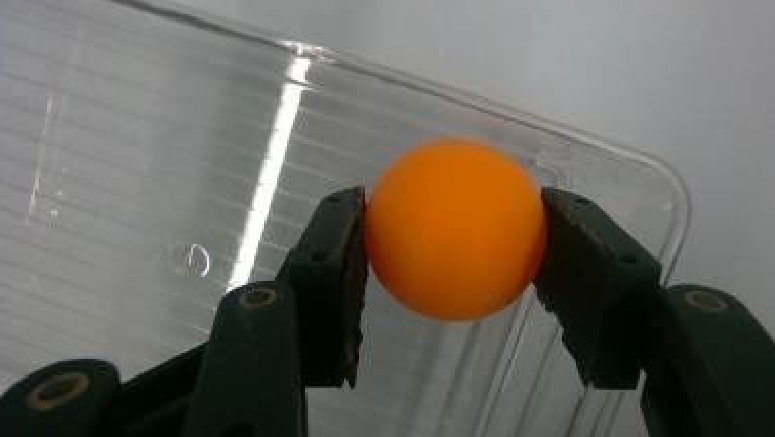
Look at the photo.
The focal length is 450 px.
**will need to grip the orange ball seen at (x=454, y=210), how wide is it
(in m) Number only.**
0.036

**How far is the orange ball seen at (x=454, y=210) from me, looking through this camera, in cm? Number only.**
8.1

